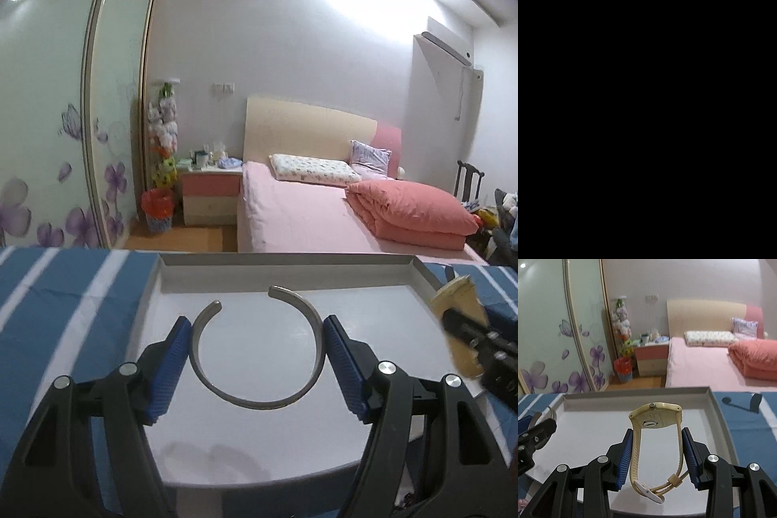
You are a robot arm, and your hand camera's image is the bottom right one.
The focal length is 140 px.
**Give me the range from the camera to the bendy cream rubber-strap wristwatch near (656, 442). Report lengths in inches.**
7.7 in

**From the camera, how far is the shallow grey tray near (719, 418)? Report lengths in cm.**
18.4 cm

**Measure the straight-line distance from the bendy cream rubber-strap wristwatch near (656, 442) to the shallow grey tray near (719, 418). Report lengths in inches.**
3.9 in

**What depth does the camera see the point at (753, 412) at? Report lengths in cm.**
20.7 cm

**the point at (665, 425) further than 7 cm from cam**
yes

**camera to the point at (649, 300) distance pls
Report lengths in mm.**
1762 mm

